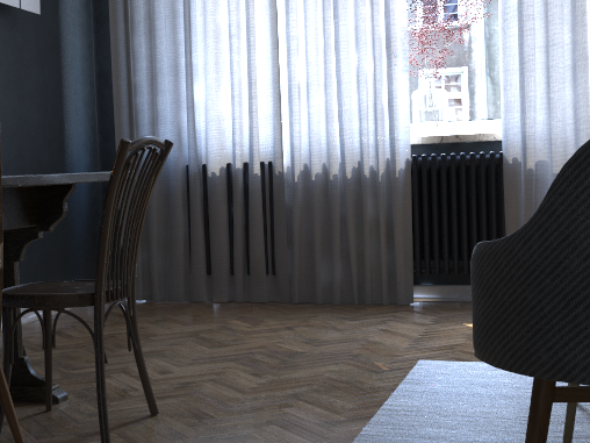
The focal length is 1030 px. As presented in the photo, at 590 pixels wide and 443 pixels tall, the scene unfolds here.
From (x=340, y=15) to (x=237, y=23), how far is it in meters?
0.57

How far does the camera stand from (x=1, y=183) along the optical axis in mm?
2515

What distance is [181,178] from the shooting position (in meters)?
5.52

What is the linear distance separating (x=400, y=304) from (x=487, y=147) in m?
0.89

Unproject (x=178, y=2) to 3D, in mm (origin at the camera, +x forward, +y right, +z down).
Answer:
(5490, -625, -1171)

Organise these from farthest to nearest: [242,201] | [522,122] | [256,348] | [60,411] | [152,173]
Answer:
[242,201] → [522,122] → [256,348] → [60,411] → [152,173]

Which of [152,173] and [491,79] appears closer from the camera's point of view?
[152,173]

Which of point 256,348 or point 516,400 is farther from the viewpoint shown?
point 256,348

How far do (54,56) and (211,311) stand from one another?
158cm

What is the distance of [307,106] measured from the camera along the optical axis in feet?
17.4

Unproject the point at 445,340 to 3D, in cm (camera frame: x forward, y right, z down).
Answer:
(420, 59, 47)

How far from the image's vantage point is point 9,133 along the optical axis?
4892 mm

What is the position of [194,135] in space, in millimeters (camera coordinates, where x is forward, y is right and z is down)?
(5471, -535, -459)

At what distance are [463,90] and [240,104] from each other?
3.80 feet

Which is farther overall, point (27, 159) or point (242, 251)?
point (242, 251)

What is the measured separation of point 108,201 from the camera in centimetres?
269

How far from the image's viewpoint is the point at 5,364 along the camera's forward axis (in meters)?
2.81

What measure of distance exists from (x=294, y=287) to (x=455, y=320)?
38.0 inches

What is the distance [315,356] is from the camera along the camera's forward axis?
12.8 feet

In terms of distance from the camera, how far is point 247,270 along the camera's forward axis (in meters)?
5.47

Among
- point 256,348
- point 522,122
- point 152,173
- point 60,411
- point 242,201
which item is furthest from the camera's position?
point 242,201

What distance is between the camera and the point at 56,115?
17.6 ft

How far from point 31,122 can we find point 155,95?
0.74m
